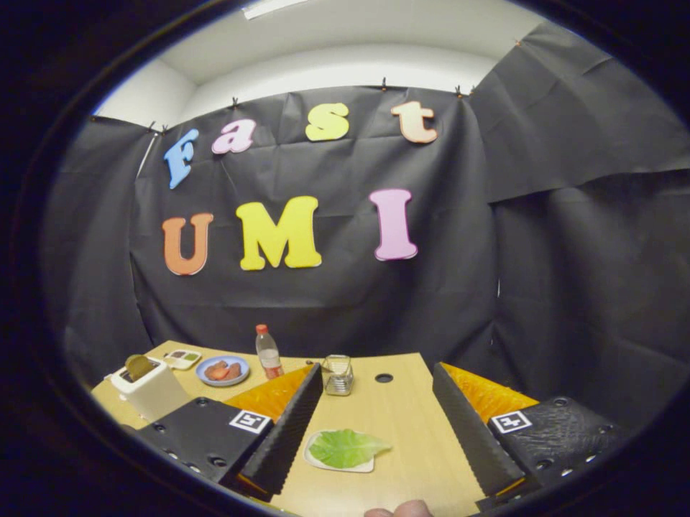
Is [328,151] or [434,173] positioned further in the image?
[328,151]

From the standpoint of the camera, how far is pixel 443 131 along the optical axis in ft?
2.603

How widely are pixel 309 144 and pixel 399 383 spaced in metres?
1.077

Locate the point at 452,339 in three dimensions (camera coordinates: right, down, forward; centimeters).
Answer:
(44.6, 39.9, 85.4)

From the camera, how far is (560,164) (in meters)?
0.375

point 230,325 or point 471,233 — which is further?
point 230,325

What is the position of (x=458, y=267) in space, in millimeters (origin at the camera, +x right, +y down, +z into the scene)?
(443, 40, 830)

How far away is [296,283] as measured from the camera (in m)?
0.914

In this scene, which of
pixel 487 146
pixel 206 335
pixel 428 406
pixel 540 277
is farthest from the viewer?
pixel 206 335

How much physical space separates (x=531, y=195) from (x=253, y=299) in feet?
3.749

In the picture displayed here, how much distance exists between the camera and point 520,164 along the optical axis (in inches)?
21.65

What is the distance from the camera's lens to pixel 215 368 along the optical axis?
2.100ft

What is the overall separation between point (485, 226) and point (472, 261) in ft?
0.557

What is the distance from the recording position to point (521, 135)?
0.499m

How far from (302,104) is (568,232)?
4.024ft

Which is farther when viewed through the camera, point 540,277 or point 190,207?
point 190,207

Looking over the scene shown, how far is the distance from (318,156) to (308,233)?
0.377m

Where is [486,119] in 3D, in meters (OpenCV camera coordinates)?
(0.559, -0.692, 0.660)

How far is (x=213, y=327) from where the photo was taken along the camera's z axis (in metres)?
0.922

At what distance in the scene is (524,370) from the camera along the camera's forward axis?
1.757ft

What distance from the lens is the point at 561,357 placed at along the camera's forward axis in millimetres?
384

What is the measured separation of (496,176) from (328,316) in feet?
3.027

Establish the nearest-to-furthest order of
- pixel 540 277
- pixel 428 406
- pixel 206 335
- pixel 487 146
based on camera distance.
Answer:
pixel 428 406 < pixel 540 277 < pixel 487 146 < pixel 206 335
